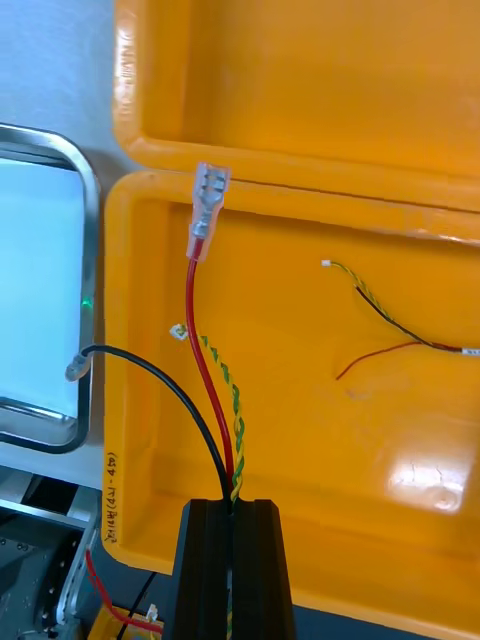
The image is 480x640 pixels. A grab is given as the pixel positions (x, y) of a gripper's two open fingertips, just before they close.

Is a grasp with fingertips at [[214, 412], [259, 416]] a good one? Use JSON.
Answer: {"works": false, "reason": "misses"}

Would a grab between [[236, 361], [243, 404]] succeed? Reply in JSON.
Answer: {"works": true}

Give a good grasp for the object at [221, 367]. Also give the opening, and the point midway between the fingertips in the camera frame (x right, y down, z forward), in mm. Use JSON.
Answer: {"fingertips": [[205, 391], [261, 361]], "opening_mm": 53, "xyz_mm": [1, 45, 309]}

